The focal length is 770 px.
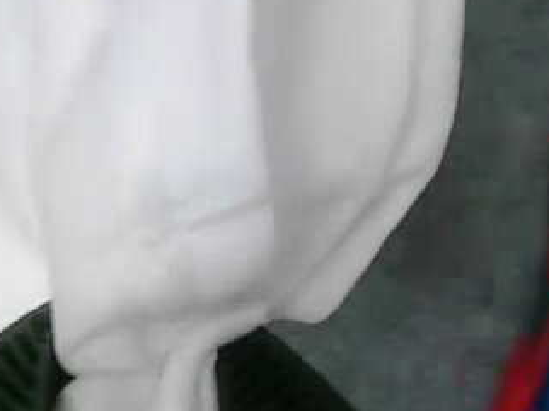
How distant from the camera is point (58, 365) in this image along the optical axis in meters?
0.113

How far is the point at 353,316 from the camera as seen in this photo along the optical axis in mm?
196

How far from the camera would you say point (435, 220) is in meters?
0.193

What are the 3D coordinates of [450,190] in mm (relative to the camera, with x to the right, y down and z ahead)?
(42, -4, 192)

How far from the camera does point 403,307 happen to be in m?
0.197

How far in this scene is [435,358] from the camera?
0.201 m

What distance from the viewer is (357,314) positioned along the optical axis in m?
0.196

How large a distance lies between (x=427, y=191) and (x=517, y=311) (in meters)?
0.038

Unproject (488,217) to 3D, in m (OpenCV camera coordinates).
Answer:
(0.051, 0.003, 0.194)

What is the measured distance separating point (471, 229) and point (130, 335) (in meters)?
0.107

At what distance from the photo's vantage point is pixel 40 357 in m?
0.107

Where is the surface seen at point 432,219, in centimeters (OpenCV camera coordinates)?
(3.8, 0.3, 19.3)

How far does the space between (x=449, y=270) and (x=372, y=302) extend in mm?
20

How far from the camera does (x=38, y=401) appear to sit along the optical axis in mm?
100

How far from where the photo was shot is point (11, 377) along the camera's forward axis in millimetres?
102
